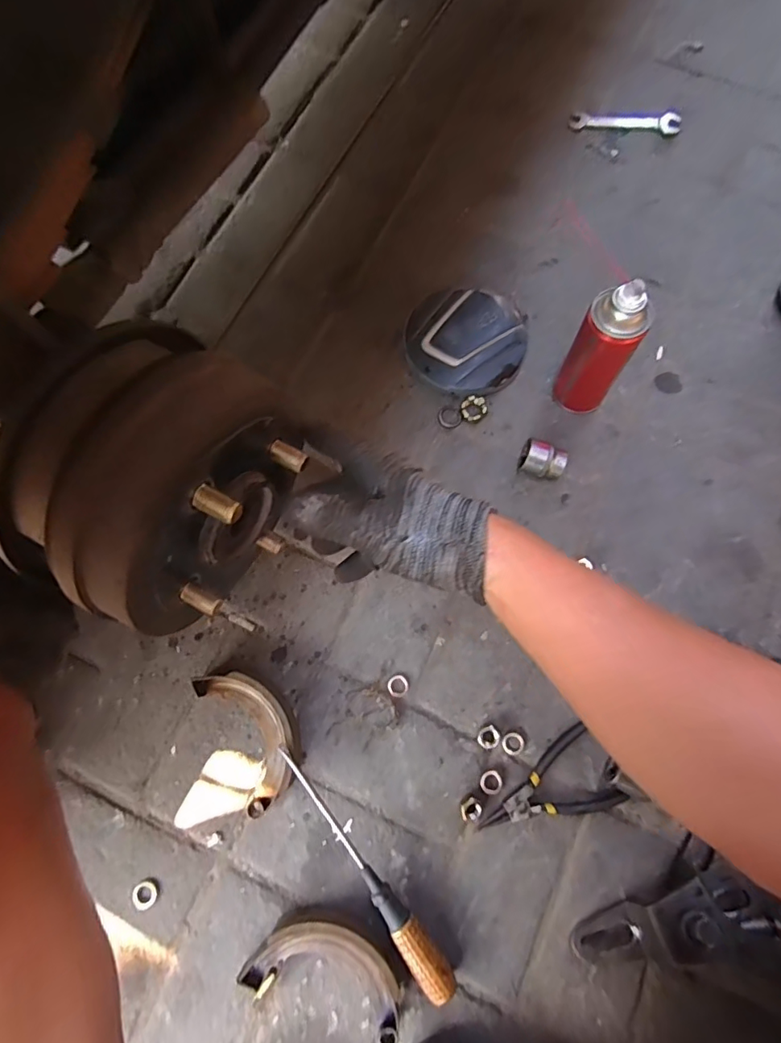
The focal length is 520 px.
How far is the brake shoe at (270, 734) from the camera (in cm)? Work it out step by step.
Edges: (200, 677), (258, 817)
True span across the line of sight ≈ 14.7 cm
Span in pixels = √((258 - 200)² + (817 - 677)²) = 152 px
Depth = focal length · true span / span in pixels = 520 · 14.7 / 152 = 50.3 cm
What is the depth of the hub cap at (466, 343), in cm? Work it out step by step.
Edges: (404, 342), (528, 342)
True span across the line of sight ≈ 15.0 cm
Span in pixels = 528 - 404 = 124 px
Depth = focal length · true span / span in pixels = 520 · 15.0 / 124 = 62.9 cm
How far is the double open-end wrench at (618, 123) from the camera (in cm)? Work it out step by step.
Edges: (567, 123), (681, 123)
True span across the line of sight ≈ 16.4 cm
Span in pixels = 681 - 567 = 114 px
Depth = focal length · true span / span in pixels = 520 · 16.4 / 114 = 74.8 cm
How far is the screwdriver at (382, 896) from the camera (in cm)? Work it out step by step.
Edges: (283, 750), (451, 1000)
True span across the line of sight ≈ 27.8 cm
Span in pixels = √((451 - 283)² + (1000 - 750)²) = 301 px
Depth = focal length · true span / span in pixels = 520 · 27.8 / 301 = 48.0 cm
